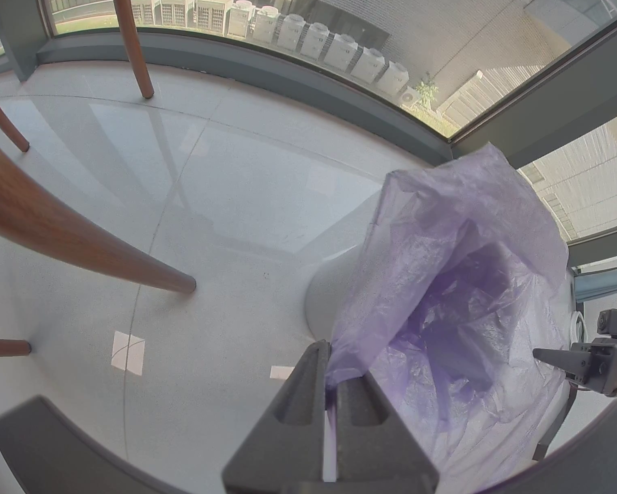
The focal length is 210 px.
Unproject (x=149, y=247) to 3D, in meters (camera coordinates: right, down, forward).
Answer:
(-0.256, 0.004, 0.296)

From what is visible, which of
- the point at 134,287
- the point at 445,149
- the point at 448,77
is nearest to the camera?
the point at 134,287

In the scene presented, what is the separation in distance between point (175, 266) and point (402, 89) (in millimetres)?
651

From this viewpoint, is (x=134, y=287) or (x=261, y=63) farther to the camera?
(x=261, y=63)

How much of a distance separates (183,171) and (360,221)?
1.147 ft

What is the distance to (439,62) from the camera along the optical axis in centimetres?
34.4

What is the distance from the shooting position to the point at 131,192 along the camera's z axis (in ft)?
0.975

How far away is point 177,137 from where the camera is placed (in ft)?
1.114

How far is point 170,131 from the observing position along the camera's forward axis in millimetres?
337

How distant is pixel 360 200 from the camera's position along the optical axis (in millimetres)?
433

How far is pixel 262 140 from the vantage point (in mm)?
391

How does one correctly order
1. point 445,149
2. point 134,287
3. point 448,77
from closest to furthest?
point 134,287
point 448,77
point 445,149

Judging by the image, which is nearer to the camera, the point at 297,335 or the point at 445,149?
the point at 297,335

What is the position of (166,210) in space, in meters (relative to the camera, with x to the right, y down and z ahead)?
(-0.237, -0.059, 0.313)

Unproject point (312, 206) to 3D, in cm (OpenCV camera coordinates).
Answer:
(0.7, -7.7, 39.4)

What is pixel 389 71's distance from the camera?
0.401 metres

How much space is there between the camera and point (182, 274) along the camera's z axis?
26.8 centimetres

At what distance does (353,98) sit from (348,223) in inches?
12.47

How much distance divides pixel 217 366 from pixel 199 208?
0.840 ft

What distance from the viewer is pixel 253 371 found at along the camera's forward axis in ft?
1.021

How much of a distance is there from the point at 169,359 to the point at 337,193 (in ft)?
1.385

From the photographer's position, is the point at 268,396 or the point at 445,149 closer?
the point at 268,396

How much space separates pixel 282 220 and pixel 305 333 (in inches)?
7.86
